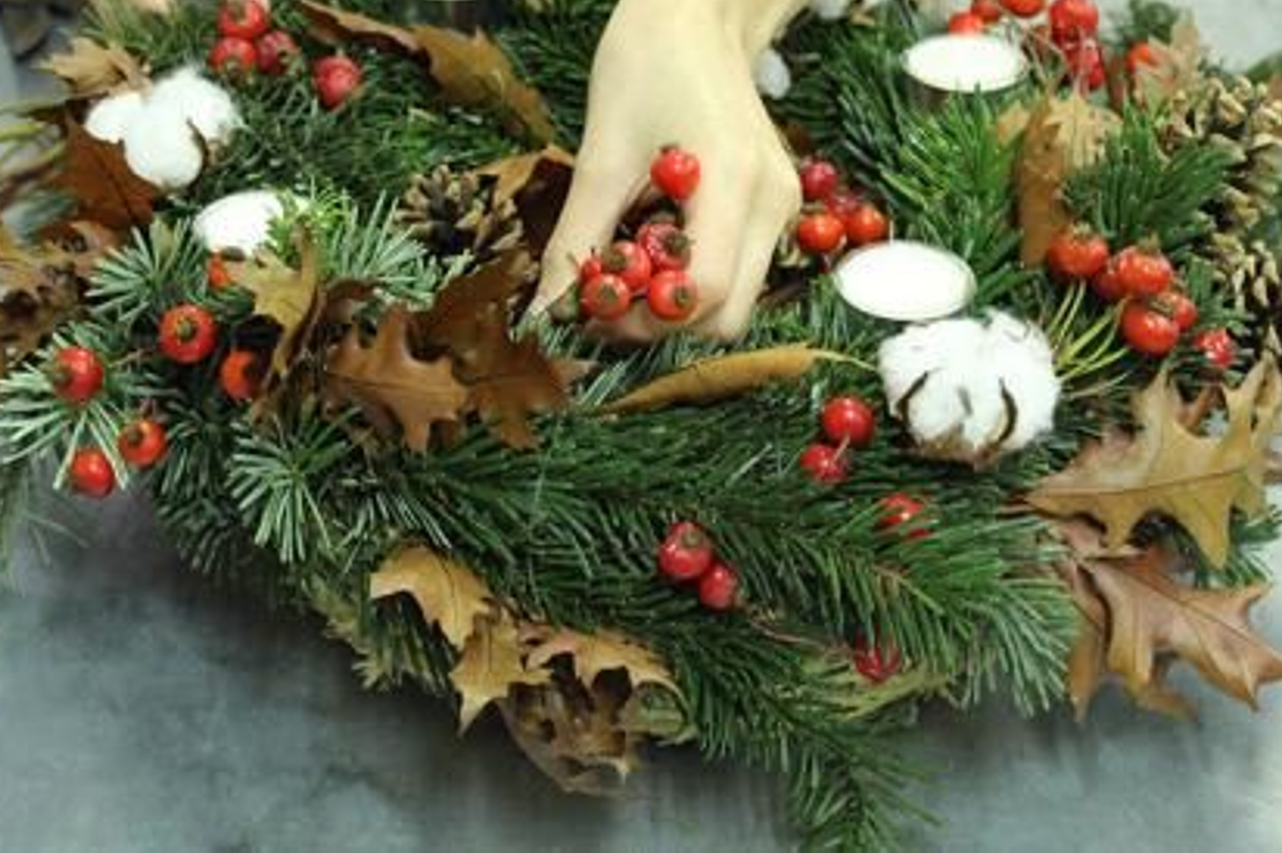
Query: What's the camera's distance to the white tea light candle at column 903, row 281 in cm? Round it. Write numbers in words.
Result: Seventy-six centimetres
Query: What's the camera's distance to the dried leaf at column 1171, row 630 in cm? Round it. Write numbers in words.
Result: Seventy-four centimetres
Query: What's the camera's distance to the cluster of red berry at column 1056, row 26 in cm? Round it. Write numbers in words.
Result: Eighty-nine centimetres
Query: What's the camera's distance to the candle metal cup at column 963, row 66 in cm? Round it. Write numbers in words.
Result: Eighty-four centimetres
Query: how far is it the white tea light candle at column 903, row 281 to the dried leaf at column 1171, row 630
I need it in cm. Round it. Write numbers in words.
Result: Twelve centimetres
